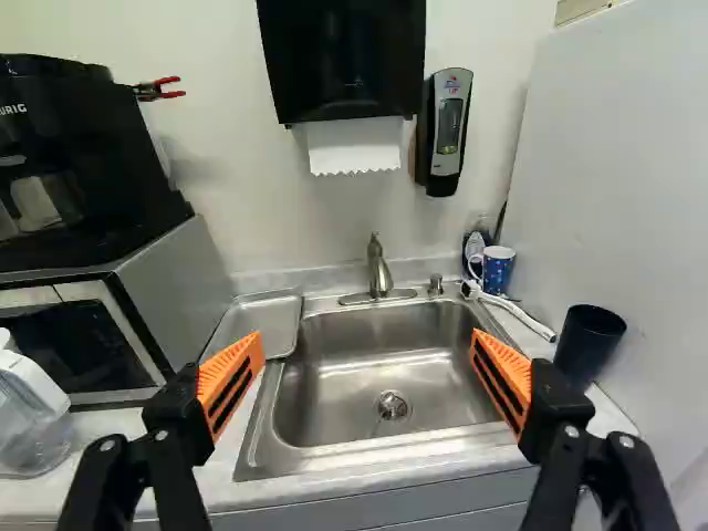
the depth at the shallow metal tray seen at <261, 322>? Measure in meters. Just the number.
0.797
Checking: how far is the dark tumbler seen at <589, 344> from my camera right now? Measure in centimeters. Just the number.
46.0
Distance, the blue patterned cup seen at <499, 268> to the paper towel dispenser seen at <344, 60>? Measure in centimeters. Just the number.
63.4
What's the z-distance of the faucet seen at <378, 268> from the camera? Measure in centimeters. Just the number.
78.4
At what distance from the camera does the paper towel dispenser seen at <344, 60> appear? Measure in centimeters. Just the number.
44.4
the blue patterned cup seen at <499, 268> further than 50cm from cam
yes
